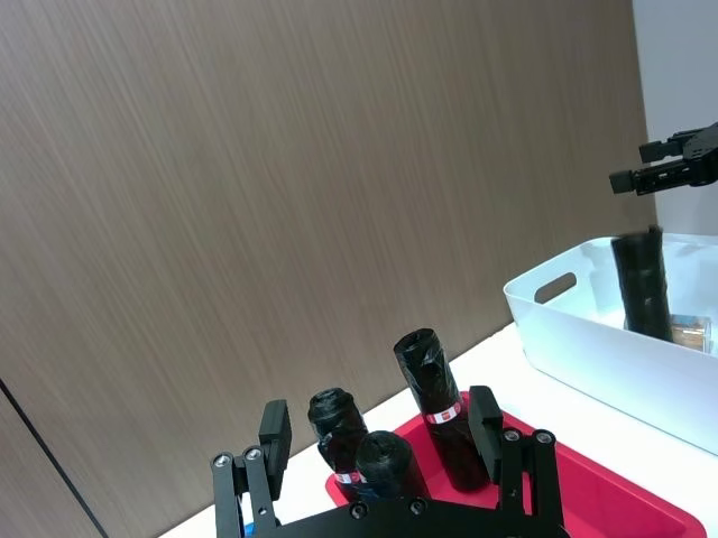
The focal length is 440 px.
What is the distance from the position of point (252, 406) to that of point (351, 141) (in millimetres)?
348

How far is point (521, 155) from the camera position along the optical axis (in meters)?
0.672

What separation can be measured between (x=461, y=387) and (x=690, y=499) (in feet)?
0.901

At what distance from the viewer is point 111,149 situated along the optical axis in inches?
17.47

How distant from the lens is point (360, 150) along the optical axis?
55.9 cm

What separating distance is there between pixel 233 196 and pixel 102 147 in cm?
13.6

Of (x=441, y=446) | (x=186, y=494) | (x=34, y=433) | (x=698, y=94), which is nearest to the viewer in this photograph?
(x=441, y=446)

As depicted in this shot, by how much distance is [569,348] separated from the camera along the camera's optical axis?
48.6cm

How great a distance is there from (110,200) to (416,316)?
15.94 inches

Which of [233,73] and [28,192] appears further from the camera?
[233,73]

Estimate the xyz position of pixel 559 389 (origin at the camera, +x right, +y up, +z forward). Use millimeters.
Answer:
(238, -152, 528)

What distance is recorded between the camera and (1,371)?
0.424 metres

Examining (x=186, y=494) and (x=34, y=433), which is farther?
(x=186, y=494)

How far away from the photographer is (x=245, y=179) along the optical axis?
503 mm

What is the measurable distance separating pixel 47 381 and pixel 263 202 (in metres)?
0.287

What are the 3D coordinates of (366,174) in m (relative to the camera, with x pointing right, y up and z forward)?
(0.006, 0.113, 0.566)

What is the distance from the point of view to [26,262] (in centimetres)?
42.3

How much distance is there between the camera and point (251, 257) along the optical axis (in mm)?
517

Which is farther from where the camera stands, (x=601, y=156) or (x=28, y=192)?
(x=601, y=156)

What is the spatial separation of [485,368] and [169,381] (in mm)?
409

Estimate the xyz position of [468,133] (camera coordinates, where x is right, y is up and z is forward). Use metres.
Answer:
(0.152, 0.183, 0.626)

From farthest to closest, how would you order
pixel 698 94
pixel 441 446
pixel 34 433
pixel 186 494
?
1. pixel 698 94
2. pixel 186 494
3. pixel 34 433
4. pixel 441 446

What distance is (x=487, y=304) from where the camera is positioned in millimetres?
681
